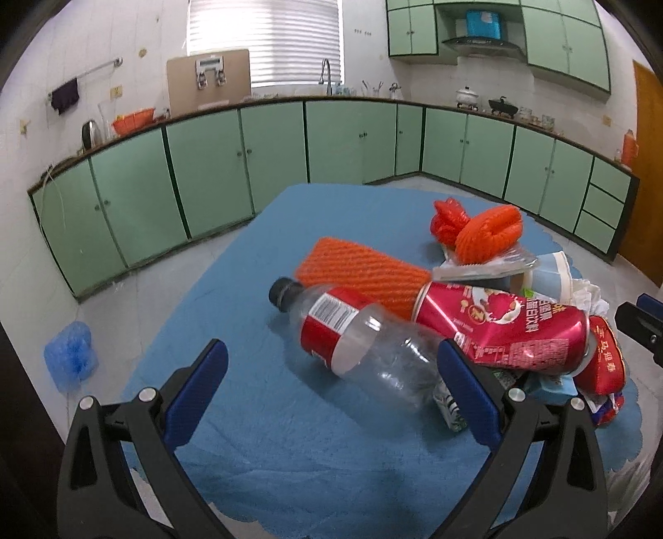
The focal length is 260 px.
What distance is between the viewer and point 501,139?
1.552 meters

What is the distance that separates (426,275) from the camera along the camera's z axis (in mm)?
204

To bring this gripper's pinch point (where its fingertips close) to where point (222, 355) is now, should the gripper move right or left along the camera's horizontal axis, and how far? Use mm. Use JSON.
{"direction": "left", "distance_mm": 49}

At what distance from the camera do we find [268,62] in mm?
1440

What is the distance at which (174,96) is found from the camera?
0.990m

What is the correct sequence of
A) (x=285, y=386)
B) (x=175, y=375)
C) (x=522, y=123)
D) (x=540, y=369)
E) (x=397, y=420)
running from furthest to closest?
(x=522, y=123), (x=285, y=386), (x=397, y=420), (x=540, y=369), (x=175, y=375)

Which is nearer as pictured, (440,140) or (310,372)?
(310,372)

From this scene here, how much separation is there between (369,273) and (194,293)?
21.0 cm

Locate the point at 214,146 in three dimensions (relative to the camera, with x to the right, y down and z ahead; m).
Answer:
(-0.652, -0.684, 1.151)

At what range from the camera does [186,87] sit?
100.4 centimetres

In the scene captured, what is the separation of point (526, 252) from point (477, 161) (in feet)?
7.084

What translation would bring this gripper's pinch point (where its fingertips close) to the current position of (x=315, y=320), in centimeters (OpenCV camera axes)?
(-1.2, -0.3, 3.7)

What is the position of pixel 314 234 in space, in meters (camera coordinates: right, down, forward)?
(-0.030, -0.057, 0.380)

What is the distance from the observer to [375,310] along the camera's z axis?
16.5 centimetres

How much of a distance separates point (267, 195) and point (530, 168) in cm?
202.0

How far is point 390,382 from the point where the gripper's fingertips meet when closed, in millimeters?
45

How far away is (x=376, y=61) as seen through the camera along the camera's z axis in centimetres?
196.3

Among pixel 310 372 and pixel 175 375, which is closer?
pixel 175 375

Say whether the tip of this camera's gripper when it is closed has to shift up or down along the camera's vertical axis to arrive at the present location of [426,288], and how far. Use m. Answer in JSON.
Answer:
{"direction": "up", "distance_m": 0.022}

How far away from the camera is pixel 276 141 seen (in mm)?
1367

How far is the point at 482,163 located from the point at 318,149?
1.428 metres

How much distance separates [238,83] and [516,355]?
1.773m

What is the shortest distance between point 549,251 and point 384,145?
1901 millimetres

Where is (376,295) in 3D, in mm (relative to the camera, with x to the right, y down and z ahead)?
(35, 20, 210)

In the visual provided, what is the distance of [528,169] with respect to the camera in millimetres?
1479

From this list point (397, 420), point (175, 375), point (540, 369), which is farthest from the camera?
point (397, 420)
